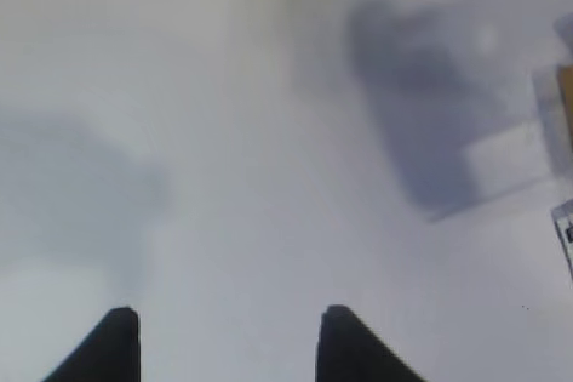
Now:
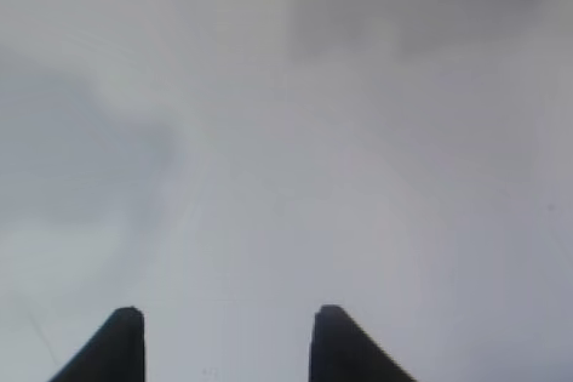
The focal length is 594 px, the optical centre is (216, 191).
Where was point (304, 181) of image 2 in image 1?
[290, 276]
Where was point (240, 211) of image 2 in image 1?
[229, 304]
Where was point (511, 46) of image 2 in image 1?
[480, 157]
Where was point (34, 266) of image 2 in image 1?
[28, 355]
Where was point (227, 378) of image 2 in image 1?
out of view
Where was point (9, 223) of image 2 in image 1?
[6, 312]
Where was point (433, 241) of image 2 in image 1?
[413, 338]
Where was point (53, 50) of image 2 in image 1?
[59, 151]
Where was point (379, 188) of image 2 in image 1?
[361, 285]
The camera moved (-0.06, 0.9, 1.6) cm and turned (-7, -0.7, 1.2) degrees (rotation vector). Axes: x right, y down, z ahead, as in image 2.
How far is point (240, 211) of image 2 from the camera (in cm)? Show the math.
Same point in image 1: (229, 304)
Lens distortion: small
With the camera's turn undone = (229, 304) rotated by (7, 0.7, -1.2) degrees = (238, 230)
Disparity in y = 230 - 211 = 19 px
Pixels from centre = 230 - 191 = 39 px
Depth = (focal length · move down - pixels from centre · move ahead) / disparity = (594 · 0.9 - 39 · 1.6) / 19 = (534.6 - 62.4) / 19 = 472.2 / 19 = 24.9 cm
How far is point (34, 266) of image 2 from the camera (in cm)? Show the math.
Same point in image 1: (28, 355)
Lens distortion: small
With the camera's turn undone = (28, 355) rotated by (7, 0.7, -1.2) degrees = (43, 282)
Disparity in y = 282 - 266 = 16 px
Pixels from centre = 282 - 191 = 91 px
Depth = (focal length · move down - pixels from centre · move ahead) / disparity = (594 · 0.9 - 91 · 1.6) / 16 = (534.6 - 145.6) / 16 = 389 / 16 = 24.3 cm
